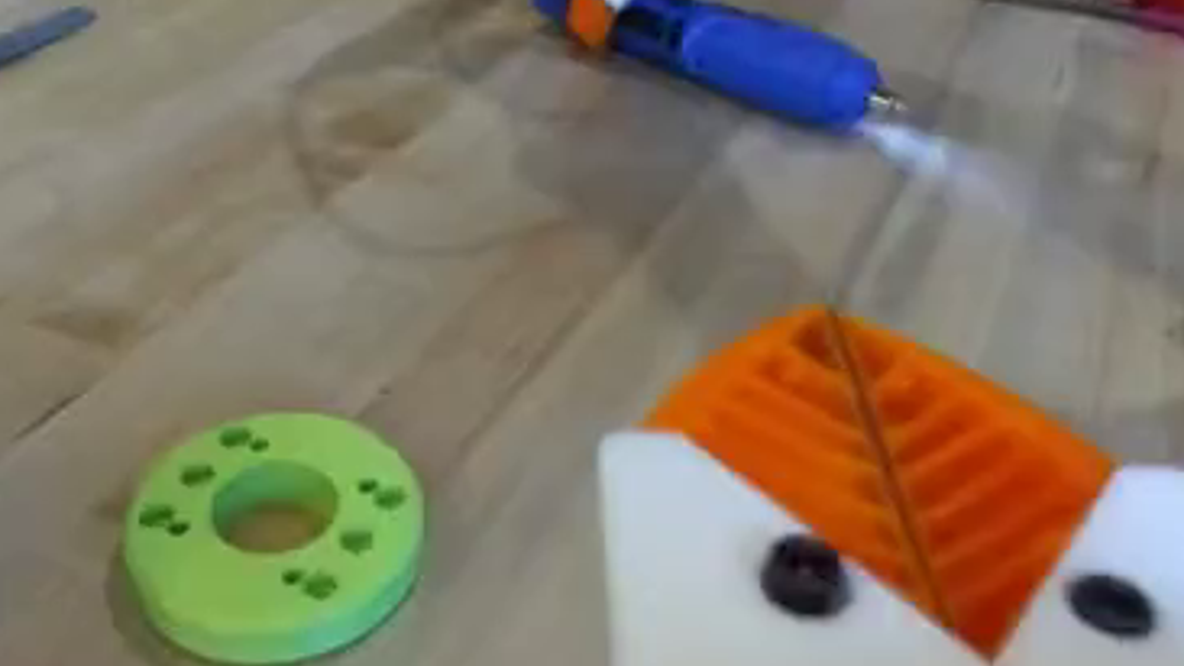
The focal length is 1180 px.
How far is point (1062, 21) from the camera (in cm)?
75.6
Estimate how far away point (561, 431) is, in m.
0.42
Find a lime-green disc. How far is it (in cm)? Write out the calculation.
Position in the image: (276, 509)
Edges: (124, 539), (422, 539)
Apparent span = 422 - 124 = 298 px
Real span ~ 8.6 cm
Distance = focal length * real span / apparent span = 1180 * 8.6 / 298 = 34.1 cm
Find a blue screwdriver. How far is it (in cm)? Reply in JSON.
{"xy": [765, 63], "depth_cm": 60.9}
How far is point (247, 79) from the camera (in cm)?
62.5
